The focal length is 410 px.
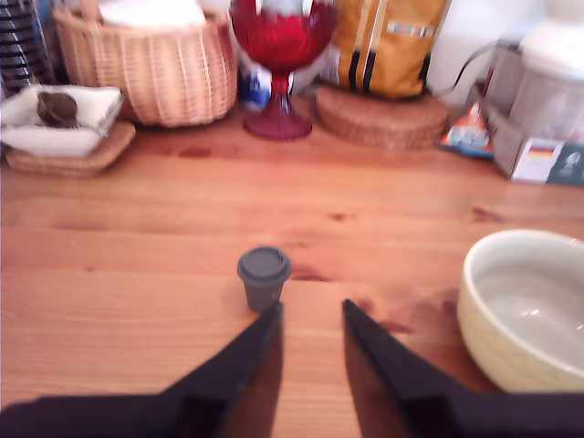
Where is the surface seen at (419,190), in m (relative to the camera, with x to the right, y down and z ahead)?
(0.147, -0.033, 0.492)

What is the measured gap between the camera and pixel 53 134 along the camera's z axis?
0.427 metres

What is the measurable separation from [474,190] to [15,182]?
52.4 centimetres

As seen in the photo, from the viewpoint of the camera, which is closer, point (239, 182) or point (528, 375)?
point (528, 375)

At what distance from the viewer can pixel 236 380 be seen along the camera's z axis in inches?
3.32

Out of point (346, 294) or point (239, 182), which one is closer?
point (346, 294)

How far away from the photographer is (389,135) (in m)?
0.571

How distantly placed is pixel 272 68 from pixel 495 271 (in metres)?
0.374

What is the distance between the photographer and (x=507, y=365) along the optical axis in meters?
0.230

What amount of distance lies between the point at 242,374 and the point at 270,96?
54.9cm

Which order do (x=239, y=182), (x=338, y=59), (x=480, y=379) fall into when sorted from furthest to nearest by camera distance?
(x=338, y=59)
(x=239, y=182)
(x=480, y=379)

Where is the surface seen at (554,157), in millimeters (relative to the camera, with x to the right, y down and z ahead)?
(313, -73, 502)

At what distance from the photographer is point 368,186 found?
491 millimetres

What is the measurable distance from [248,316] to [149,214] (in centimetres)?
17.0

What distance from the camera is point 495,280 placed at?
0.313 metres

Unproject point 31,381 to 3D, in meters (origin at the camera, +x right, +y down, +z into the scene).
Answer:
(-0.169, 0.105, 0.265)

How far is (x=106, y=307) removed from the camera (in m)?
0.318

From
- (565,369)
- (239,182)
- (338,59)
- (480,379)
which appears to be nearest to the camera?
(565,369)

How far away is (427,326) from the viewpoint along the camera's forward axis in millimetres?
322

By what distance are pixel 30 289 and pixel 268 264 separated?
19.4cm

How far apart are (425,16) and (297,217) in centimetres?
34.5

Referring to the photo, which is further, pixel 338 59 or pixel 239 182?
pixel 338 59

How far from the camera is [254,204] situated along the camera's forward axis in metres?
0.445
